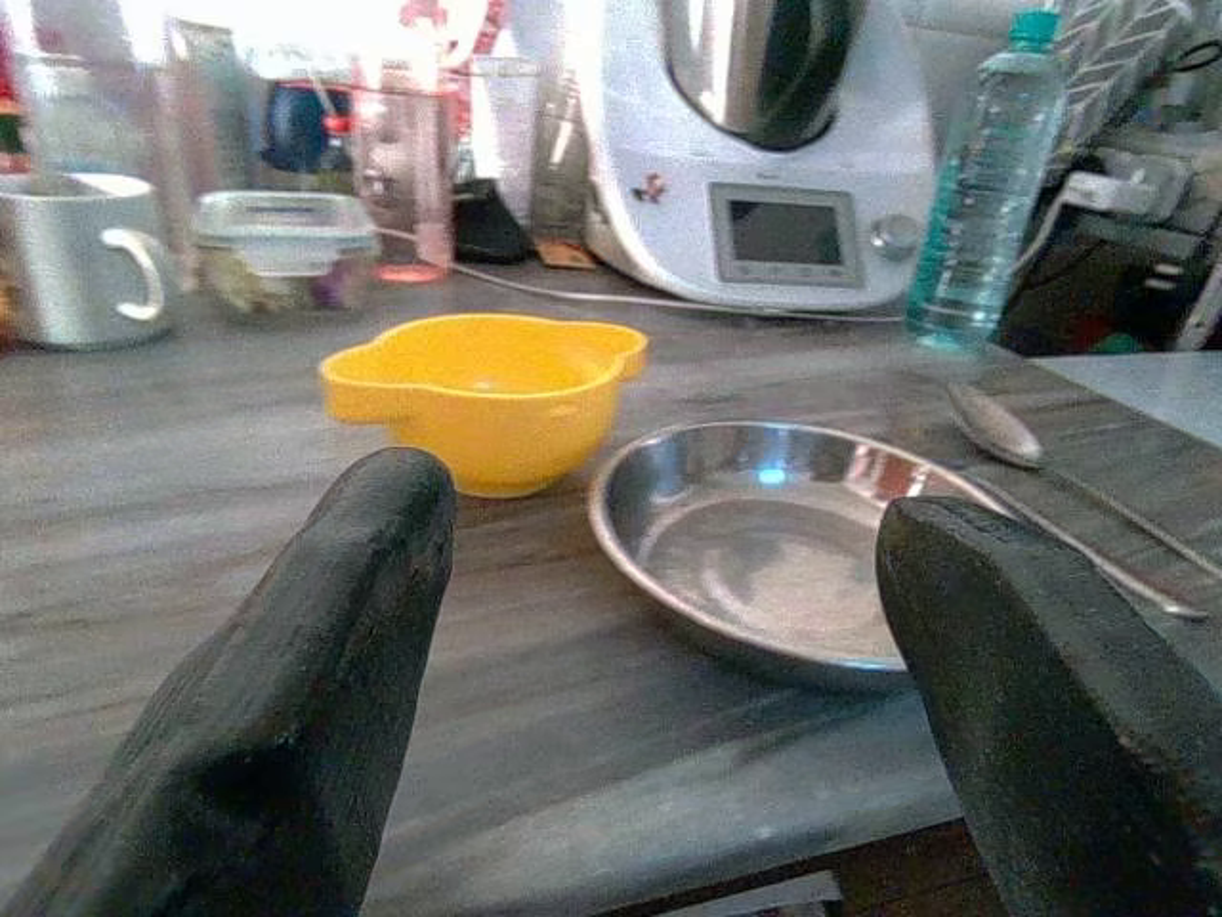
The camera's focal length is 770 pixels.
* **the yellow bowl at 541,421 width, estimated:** 0.113 m
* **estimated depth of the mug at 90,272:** 0.420 m
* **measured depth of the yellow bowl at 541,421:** 0.294 m
